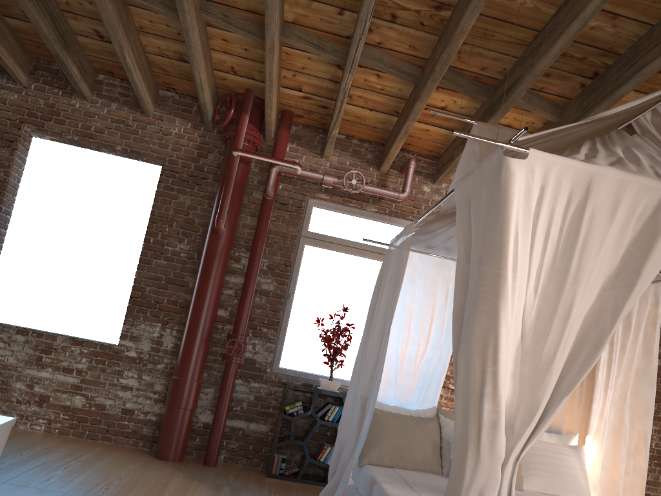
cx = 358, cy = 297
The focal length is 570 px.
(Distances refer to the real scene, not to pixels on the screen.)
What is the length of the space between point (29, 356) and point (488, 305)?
4.60 metres

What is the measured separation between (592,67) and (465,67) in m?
0.89

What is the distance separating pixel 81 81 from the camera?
515 centimetres

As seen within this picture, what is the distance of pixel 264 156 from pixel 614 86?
2840 mm

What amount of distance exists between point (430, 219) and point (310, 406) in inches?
89.0

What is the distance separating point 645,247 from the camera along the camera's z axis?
2.26 metres

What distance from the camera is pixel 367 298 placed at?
5757 mm

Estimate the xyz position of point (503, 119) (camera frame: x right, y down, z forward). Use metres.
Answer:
(1.24, -1.53, 4.90)

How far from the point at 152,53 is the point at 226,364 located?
278 centimetres

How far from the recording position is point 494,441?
6.86ft

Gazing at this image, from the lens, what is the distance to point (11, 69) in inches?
199

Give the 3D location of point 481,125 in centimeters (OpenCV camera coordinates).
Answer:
(69, -98, 325)

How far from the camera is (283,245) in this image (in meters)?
5.59

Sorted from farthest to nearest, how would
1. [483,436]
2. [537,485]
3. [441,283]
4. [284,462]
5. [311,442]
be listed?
[311,442] → [284,462] → [441,283] → [537,485] → [483,436]

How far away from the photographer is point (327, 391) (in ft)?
17.2

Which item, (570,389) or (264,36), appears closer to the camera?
(570,389)

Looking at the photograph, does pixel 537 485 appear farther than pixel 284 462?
No

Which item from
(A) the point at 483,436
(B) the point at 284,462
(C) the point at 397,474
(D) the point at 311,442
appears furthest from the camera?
(D) the point at 311,442

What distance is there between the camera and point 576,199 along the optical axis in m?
2.25

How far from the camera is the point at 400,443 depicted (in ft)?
13.0

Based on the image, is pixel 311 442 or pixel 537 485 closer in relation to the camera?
pixel 537 485

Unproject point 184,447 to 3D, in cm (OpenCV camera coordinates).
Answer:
(-154, 134, 505)

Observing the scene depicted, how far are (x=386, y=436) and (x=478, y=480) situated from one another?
191 centimetres
